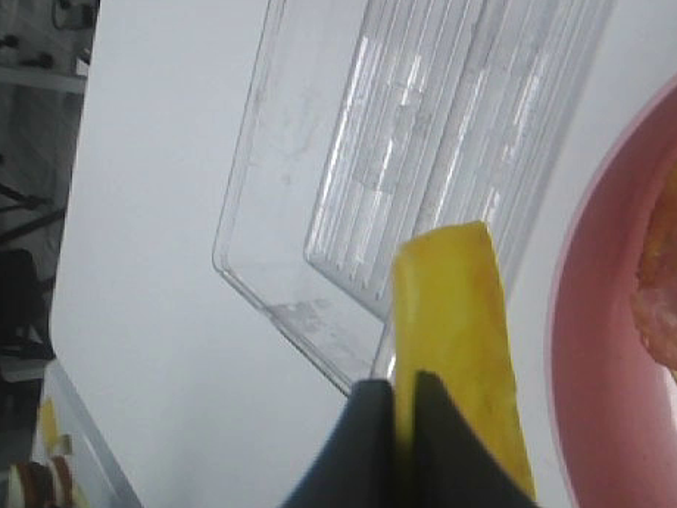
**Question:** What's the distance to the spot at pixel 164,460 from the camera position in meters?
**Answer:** 0.51 meters.

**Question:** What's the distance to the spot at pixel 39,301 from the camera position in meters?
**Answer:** 2.16 meters.

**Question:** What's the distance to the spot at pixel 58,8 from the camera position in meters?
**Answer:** 2.86 meters.

